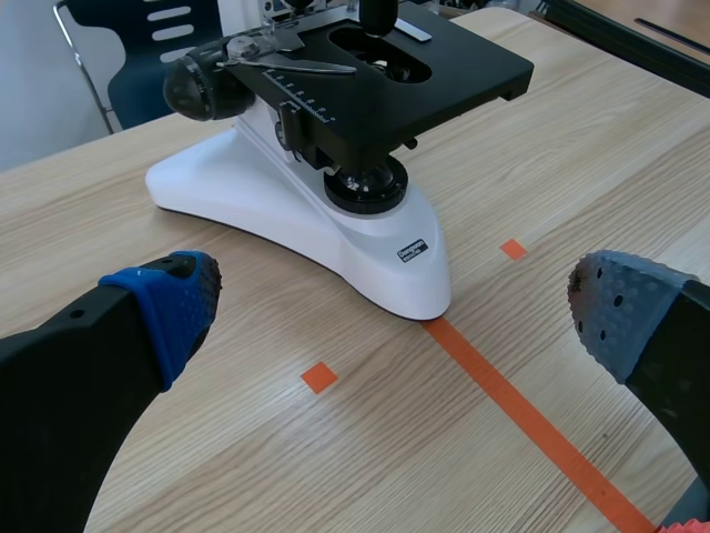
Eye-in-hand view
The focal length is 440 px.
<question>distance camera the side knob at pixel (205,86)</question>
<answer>around 31.6 centimeters</answer>
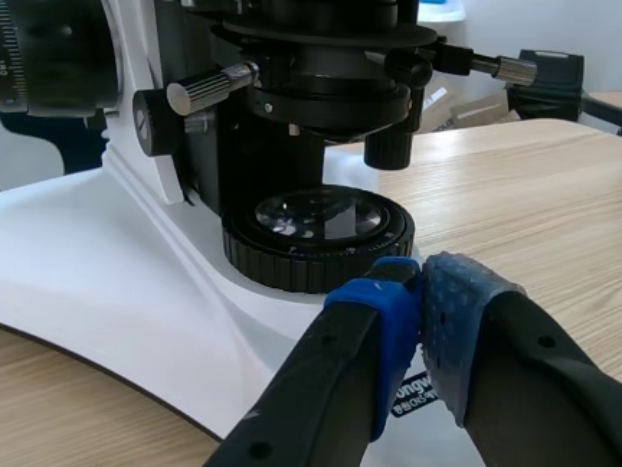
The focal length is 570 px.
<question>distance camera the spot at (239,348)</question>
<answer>around 17.0 centimeters</answer>
